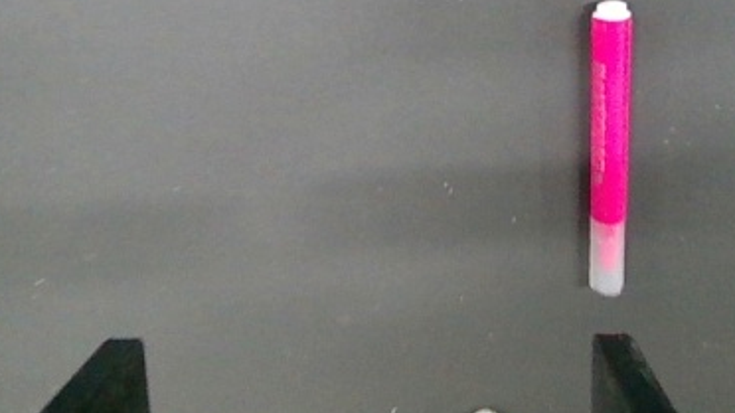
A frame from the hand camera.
Am I supposed to move up or down in my camera frame to point at the pink marker seen at x=609, y=20? Answer: Up from the camera's view.
From the tips of the fingers, how far forward along the approach axis is the pink marker seen at x=609, y=20 (metres)? Answer: It's 0.151 meters.
gripper to the pink marker seen at x=609, y=20: go left or go right? Answer: My answer: right.
